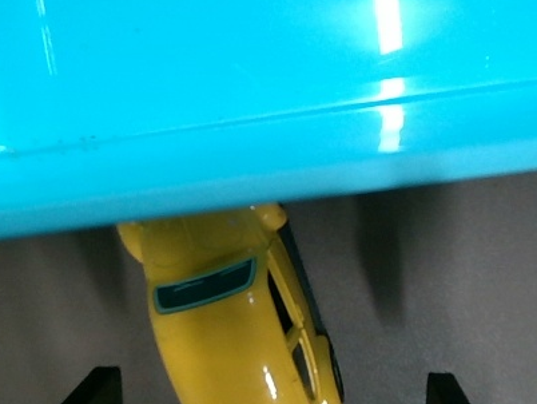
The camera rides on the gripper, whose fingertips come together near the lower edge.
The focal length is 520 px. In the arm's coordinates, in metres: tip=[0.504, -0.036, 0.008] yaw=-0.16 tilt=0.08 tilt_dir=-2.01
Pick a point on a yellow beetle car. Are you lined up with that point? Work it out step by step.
Yellow beetle car: at (245, 347)
Where the gripper would land: (275, 401)
Error right in the picture ≈ -0.006 m
Error up in the picture ≈ 0.028 m
Picture right, in the arm's axes = (cos(yaw), sin(yaw)) = (cos(-0.16), sin(-0.16)) = (0.987, -0.159)
Picture up, in the arm's axes = (-sin(yaw), cos(yaw)) = (0.159, 0.987)
Move = error right × picture right + error up × picture up = -0.006 × (0.987, -0.159) + 0.028 × (0.159, 0.987) = (-0.001, 0.029) m
Target = tip + move = (0.504, -0.036) + (-0.001, 0.029) = (0.503, -0.007) m
Length of the move = √((-0.001)² + 0.029²) = 0.029 m
Lined up (within 0.02 m)? 0.029 ≥ 0.02, so no
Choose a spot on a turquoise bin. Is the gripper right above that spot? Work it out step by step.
Turquoise bin: at (106, 51)
Where the gripper would land: (275, 401)
Error right in the picture ≈ -0.051 m
Error up in the picture ≈ 0.110 m
Picture right, in the arm's axes = (cos(yaw), sin(yaw)) = (cos(-0.16), sin(-0.16)) = (0.987, -0.159)
Picture up, in the arm's axes = (-sin(yaw), cos(yaw)) = (0.159, 0.987)
Move = error right × picture right + error up × picture up = -0.051 × (0.987, -0.159) + 0.110 × (0.159, 0.987) = (-0.033, 0.117) m
Target = tip + move = (0.504, -0.036) + (-0.033, 0.117) = (0.471, 0.081) m
Length of the move = √((-0.033)² + 0.117²) = 0.122 m
Lined up (within 0.02 m)? 0.122 ≥ 0.02, so no
